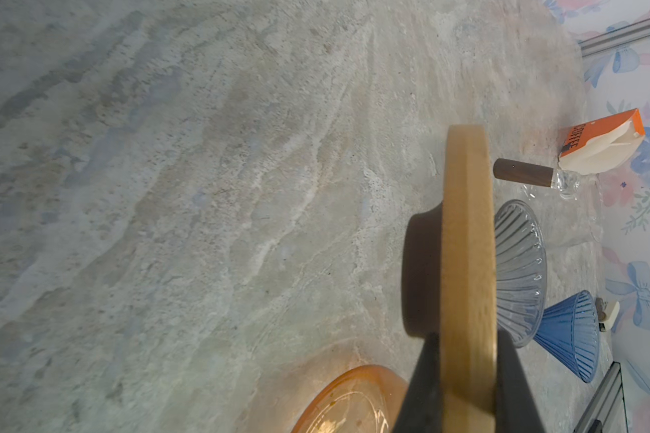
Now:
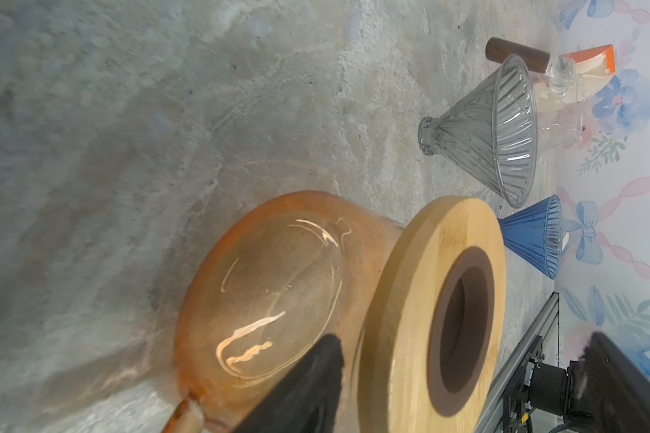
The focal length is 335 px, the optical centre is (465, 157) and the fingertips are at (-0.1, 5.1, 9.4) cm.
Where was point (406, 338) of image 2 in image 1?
out of view
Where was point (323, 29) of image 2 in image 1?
[338, 224]
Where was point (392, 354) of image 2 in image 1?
out of view
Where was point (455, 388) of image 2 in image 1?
out of view
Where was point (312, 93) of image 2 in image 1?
[331, 281]
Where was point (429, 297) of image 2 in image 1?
out of view
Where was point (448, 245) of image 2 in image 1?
out of view
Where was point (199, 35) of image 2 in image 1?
[241, 281]
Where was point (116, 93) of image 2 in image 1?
[185, 353]
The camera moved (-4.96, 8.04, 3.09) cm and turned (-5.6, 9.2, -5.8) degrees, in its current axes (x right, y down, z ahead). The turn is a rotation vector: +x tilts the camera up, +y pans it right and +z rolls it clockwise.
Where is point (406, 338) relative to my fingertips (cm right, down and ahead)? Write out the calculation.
Same point in image 1: out of view, so can't triangulate
Depth: about 10.2 cm
Right of the camera: about -1.8 cm
Down from the camera: about 5.1 cm
Offset = (right, down, depth) - fingertips = (-1.8, 5.1, 10.2) - (-0.1, 5.1, 9.4) = (-1.7, 0.0, 0.8) cm
Between the fingers? maybe
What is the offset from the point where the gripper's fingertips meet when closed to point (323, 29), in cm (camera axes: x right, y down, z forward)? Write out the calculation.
Same point in image 1: (338, 224)
Lens distortion: small, but non-square pixels can throw off triangulation
Depth: about 19.5 cm
Right of the camera: about -8.3 cm
Down from the camera: about -7.0 cm
Offset = (right, down, depth) - fingertips = (-8.3, -7.0, 19.5) - (-0.1, 5.1, 9.4) = (-8.2, -12.1, 10.1) cm
Between the fingers? no
